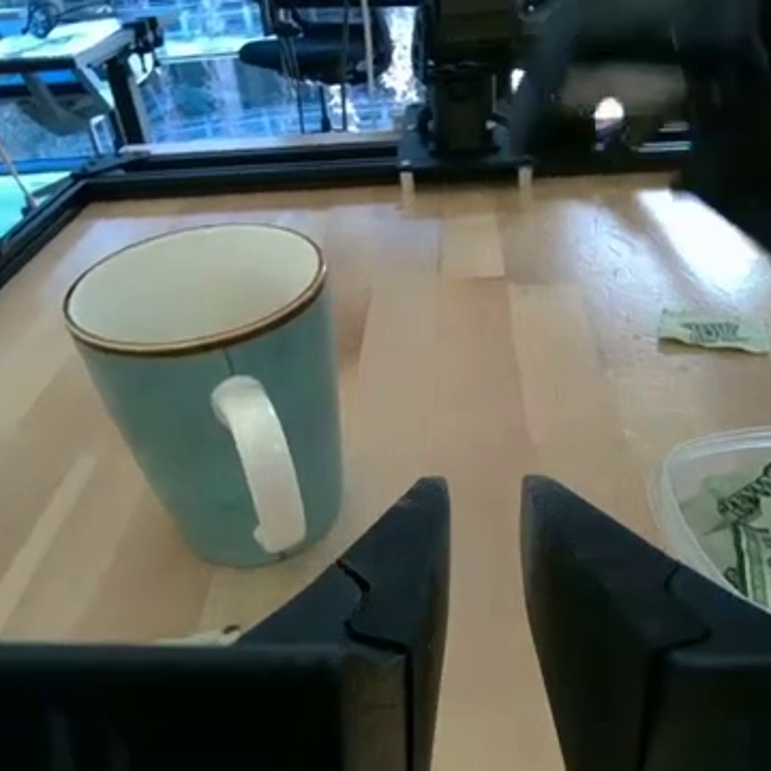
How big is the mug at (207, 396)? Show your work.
True size ≈ 14.0 cm
Opposite edges: (187, 229), (229, 565)
Apparent size = √((229 - 187)² + (565 - 229)²) = 339 px
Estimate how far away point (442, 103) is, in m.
0.617
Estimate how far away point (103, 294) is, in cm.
25.1
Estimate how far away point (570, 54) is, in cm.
17.7
